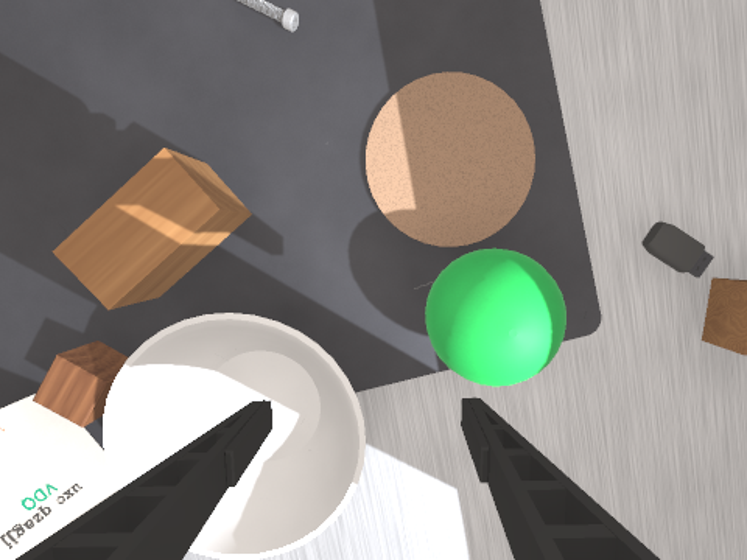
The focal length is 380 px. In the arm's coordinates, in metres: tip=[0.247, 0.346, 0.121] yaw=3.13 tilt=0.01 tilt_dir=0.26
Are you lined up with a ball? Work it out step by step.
Ball: at (495, 316)
Going straight down, the gripper lands at: (381, 335)
Offset right in the image ≈ 0.049 m
Offset up in the image ≈ 0.026 m
Image right, in the arm's axes = (cos(yaw), sin(yaw)) = (cos(3.13), sin(3.13)) = (-1.000, 0.012)
Image up, in the arm's axes = (-sin(yaw), cos(yaw)) = (-0.012, -1.000)
Move = offset right × image right + offset up × image up = 0.049 × (-1.000, 0.012) + 0.026 × (-0.012, -1.000) = (-0.049, -0.025) m
Target = tip + move = (0.247, 0.346) + (-0.049, -0.025) = (0.198, 0.321) m
Distance to move = √((-0.049)² + (-0.025)²) = 0.055 m
Lined up (within 0.02 m)? 0.055 ≥ 0.02, so no
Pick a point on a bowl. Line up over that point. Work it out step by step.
Bowl: at (213, 386)
Going straight down, the gripper lands at: (381, 335)
Offset right in the image ≈ -0.098 m
Offset up in the image ≈ -0.028 m
Image right, in the arm's axes = (cos(yaw), sin(yaw)) = (cos(3.13), sin(3.13)) = (-1.000, 0.012)
Image up, in the arm's axes = (-sin(yaw), cos(yaw)) = (-0.012, -1.000)
Move = offset right × image right + offset up × image up = -0.098 × (-1.000, 0.012) + (-0.028) × (-0.012, -1.000) = (0.098, 0.027) m
Target = tip + move = (0.247, 0.346) + (0.098, 0.027) = (0.345, 0.373) m
Distance to move = √(0.098² + 0.027²) = 0.102 m
Lined up already (within 0.02 m)? 0.102 ≥ 0.02, so no
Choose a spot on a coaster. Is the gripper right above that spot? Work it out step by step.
Coaster: at (450, 159)
Going straight down, the gripper lands at: (381, 335)
Offset right in the image ≈ 0.038 m
Offset up in the image ≈ 0.099 m
Image right, in the arm's axes = (cos(yaw), sin(yaw)) = (cos(3.13), sin(3.13)) = (-1.000, 0.012)
Image up, in the arm's axes = (-sin(yaw), cos(yaw)) = (-0.012, -1.000)
Move = offset right × image right + offset up × image up = 0.038 × (-1.000, 0.012) + 0.099 × (-0.012, -1.000) = (-0.039, -0.099) m
Target = tip + move = (0.247, 0.346) + (-0.039, -0.099) = (0.208, 0.247) m
Distance to move = √((-0.039)² + (-0.099)²) = 0.106 m
Lined up (within 0.02 m)? 0.106 ≥ 0.02, so no
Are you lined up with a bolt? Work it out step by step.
Bolt: at (276, 13)
Going straight down, the gripper lands at: (381, 335)
Offset right in the image ≈ -0.053 m
Offset up in the image ≈ 0.171 m
Image right, in the arm's axes = (cos(yaw), sin(yaw)) = (cos(3.13), sin(3.13)) = (-1.000, 0.012)
Image up, in the arm's axes = (-sin(yaw), cos(yaw)) = (-0.012, -1.000)
Move = offset right × image right + offset up × image up = -0.053 × (-1.000, 0.012) + 0.171 × (-0.012, -1.000) = (0.051, -0.172) m
Target = tip + move = (0.247, 0.346) + (0.051, -0.172) = (0.298, 0.174) m
Distance to move = √(0.051² + (-0.172)²) = 0.179 m
Lined up (within 0.02 m)? 0.179 ≥ 0.02, so no
